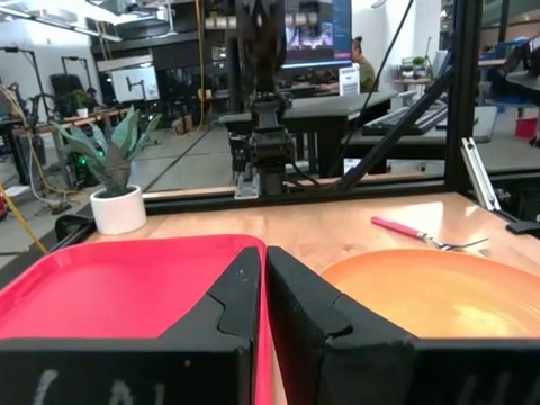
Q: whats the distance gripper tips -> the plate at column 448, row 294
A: 15.0 in
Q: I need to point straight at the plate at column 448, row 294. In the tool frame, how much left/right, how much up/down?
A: right: 9.1 in and down: 6.8 in
